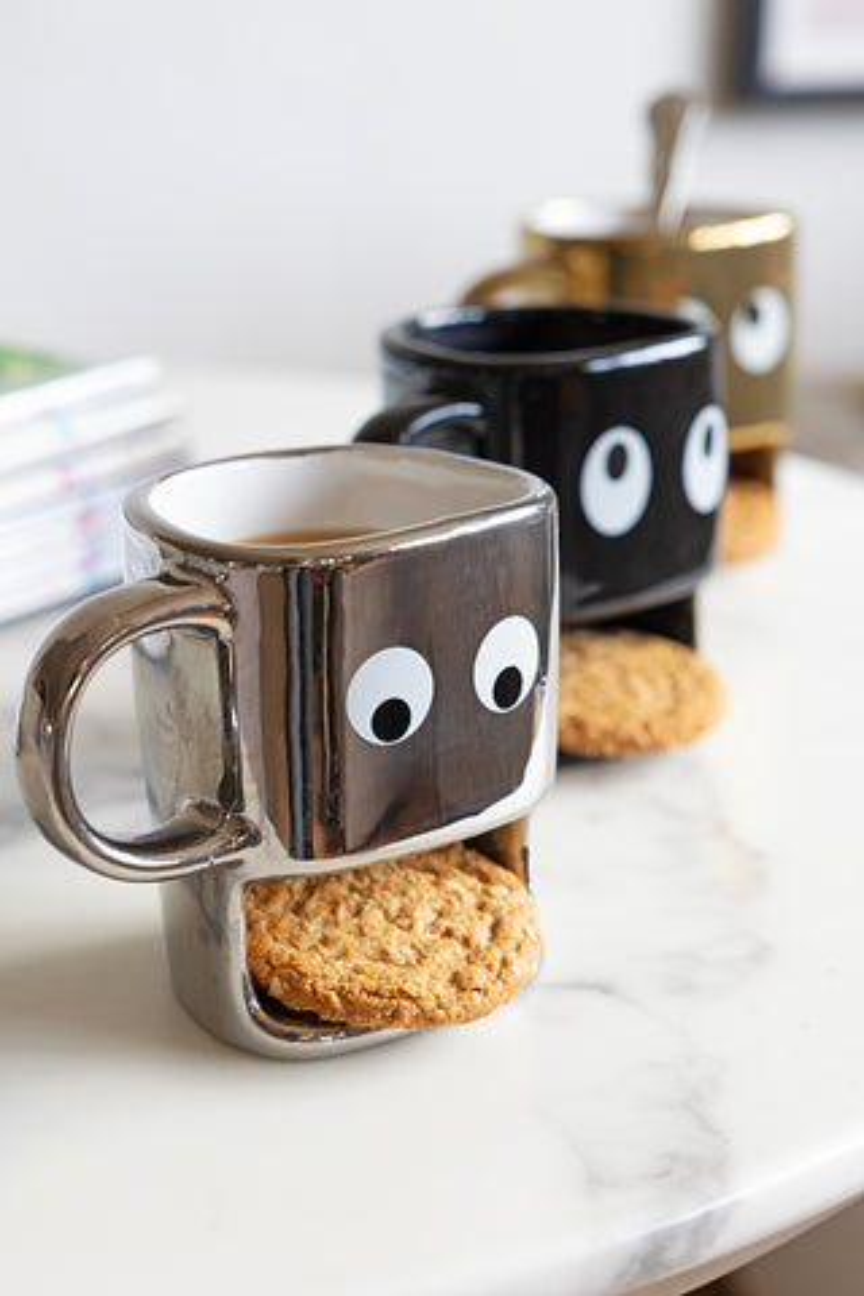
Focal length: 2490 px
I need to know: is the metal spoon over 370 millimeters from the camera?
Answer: yes
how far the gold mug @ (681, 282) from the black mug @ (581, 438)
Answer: 186 millimeters
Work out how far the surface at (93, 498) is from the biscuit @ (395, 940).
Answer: 278 millimeters
